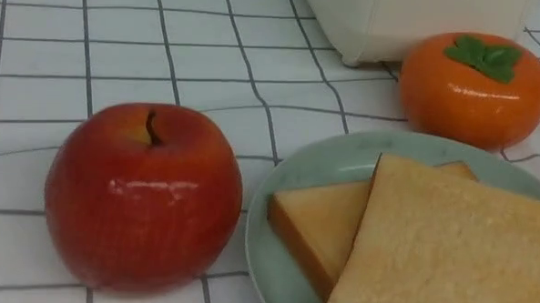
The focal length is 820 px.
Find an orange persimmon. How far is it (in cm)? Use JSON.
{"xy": [474, 79], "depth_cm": 46.0}
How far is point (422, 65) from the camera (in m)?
0.476
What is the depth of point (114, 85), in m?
0.471
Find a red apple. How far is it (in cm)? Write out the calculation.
Location: (143, 186)
Opposite edges: (45, 197), (241, 197)
Span in pixels = 241 - 45 = 196 px
Physical span ≈ 7.7 cm
Distance from the camera = focal length · physical span / span in pixels = 820 · 7.7 / 196 = 32.2 cm
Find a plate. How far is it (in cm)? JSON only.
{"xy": [337, 159], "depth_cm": 43.8}
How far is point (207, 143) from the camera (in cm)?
33.7
